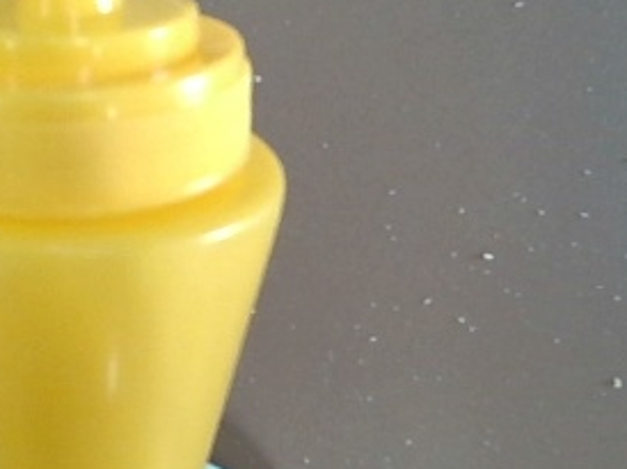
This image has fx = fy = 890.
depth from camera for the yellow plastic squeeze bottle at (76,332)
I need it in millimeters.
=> 79
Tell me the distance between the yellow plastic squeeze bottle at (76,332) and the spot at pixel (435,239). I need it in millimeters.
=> 216
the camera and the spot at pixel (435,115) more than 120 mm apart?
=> yes
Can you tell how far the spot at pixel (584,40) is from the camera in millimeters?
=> 284
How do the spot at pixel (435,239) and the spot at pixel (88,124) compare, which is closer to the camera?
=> spot at pixel (88,124)
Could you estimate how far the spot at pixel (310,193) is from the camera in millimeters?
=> 271
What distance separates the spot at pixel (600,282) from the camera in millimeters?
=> 307
